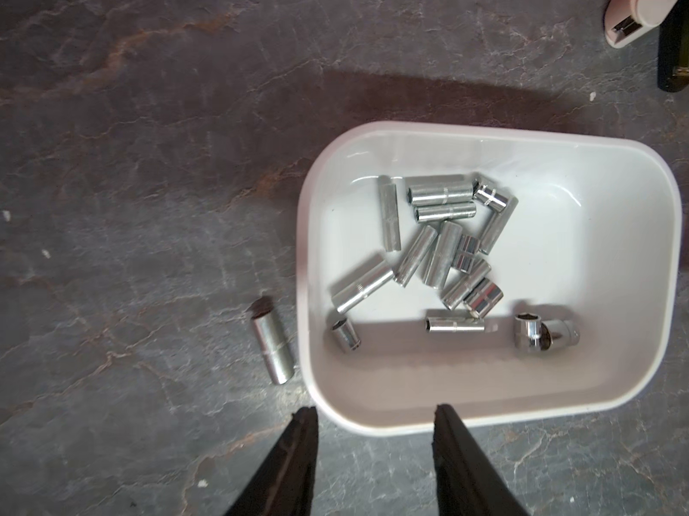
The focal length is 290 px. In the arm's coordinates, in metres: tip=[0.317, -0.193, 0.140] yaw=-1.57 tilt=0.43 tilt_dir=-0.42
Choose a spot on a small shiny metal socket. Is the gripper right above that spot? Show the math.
Small shiny metal socket: pixel (416, 253)
Where the gripper would land: (345, 316)
Offset right in the picture ≈ 0.054 m
Offset up in the picture ≈ 0.042 m
Picture right, in the arm's axes = (cos(yaw), sin(yaw)) = (cos(-1.57), sin(-1.57)) = (0.001, -1.000)
Picture up, in the arm's axes = (-sin(yaw), cos(yaw)) = (1.000, 0.001)
Move = offset right × picture right + offset up × picture up = 0.054 × (0.001, -1.000) + 0.042 × (1.000, 0.001) = (0.042, -0.054) m
Goal = tip + move = (0.317, -0.193) + (0.042, -0.054) = (0.359, -0.247) m
Distance to move = √(0.042² + (-0.054)²) = 0.068 m
Lined up (within 0.02 m)? 0.068 ≥ 0.02, so no
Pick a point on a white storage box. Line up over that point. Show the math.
White storage box: pixel (582, 259)
Where the gripper would land: (345, 316)
Offset right in the picture ≈ 0.204 m
Offset up in the picture ≈ 0.035 m
Picture right, in the arm's axes = (cos(yaw), sin(yaw)) = (cos(-1.57), sin(-1.57)) = (0.001, -1.000)
Picture up, in the arm's axes = (-sin(yaw), cos(yaw)) = (1.000, 0.001)
Move = offset right × picture right + offset up × picture up = 0.204 × (0.001, -1.000) + 0.035 × (1.000, 0.001) = (0.035, -0.204) m
Goal = tip + move = (0.317, -0.193) + (0.035, -0.204) = (0.352, -0.397) m
Distance to move = √(0.035² + (-0.204)²) = 0.207 m
Lined up already (within 0.02 m)? 0.207 ≥ 0.02, so no
